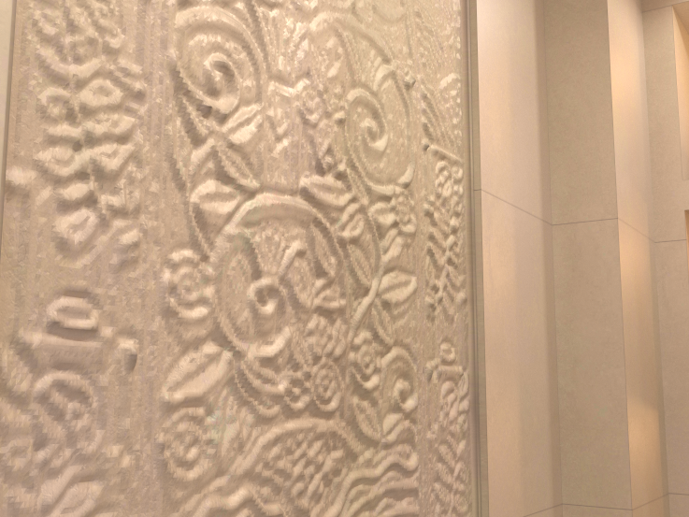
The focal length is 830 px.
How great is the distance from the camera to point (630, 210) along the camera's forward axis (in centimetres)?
203

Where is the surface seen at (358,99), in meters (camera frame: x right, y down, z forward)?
(0.02, -0.25, 1.31)

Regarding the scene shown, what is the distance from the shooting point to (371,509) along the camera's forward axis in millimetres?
1252

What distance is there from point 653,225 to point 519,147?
601 millimetres

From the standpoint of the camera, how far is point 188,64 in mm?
976

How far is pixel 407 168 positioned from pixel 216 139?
51 centimetres

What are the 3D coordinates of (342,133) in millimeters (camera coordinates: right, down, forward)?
(-3, -190, 1263)

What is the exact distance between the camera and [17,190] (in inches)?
29.5

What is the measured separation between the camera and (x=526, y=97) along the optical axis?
1915 mm

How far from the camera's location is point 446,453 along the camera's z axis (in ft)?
4.83

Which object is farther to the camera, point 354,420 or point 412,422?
point 412,422

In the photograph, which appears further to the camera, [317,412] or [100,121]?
[317,412]

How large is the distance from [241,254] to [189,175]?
13cm

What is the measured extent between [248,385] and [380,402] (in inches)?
13.1

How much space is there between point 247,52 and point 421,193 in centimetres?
50

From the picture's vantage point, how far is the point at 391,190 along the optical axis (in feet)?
4.52

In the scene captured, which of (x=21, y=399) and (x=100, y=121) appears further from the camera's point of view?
(x=100, y=121)

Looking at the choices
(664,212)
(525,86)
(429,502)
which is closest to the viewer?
(429,502)

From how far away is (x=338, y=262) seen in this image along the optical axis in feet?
4.02

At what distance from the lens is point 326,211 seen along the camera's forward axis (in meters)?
1.21

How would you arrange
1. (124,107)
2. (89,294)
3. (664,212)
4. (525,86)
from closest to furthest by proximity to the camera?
(89,294) → (124,107) → (525,86) → (664,212)

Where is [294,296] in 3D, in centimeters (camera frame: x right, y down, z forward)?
(-7, 5, 112)

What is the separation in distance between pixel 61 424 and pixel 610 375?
1402 mm
